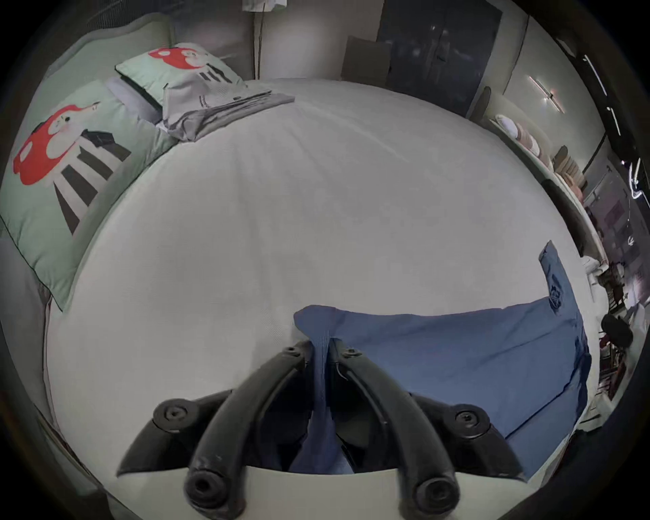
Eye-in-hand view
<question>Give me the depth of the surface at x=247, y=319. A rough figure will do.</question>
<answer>149 millimetres</answer>
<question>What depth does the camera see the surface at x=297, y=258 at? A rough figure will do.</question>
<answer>180 millimetres</answer>
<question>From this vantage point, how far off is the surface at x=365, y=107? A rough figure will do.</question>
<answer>433 millimetres</answer>
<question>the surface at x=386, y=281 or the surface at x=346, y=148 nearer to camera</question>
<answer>The surface at x=386, y=281</answer>
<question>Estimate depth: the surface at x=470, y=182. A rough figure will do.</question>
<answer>295 millimetres</answer>
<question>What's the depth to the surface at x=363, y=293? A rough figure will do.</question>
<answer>169 millimetres</answer>
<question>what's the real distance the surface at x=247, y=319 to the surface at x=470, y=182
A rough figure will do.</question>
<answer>435 millimetres</answer>
